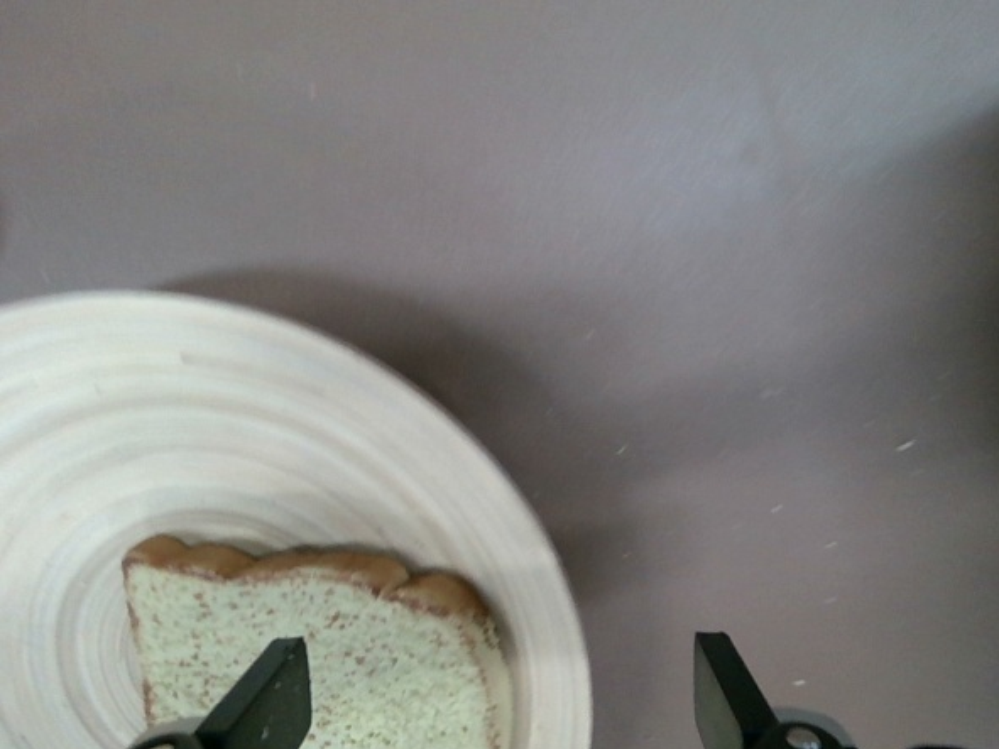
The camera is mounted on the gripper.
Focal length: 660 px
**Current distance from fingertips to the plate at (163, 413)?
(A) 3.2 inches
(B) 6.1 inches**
(B) 6.1 inches

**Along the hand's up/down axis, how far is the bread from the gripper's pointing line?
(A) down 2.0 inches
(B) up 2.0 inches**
(A) down 2.0 inches

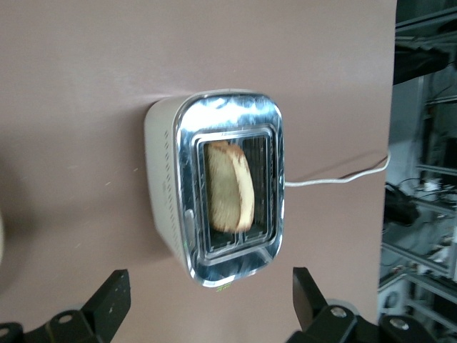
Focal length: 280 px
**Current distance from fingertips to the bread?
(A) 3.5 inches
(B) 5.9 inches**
(B) 5.9 inches

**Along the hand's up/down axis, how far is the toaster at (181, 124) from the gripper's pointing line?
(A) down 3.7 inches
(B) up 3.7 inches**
(B) up 3.7 inches

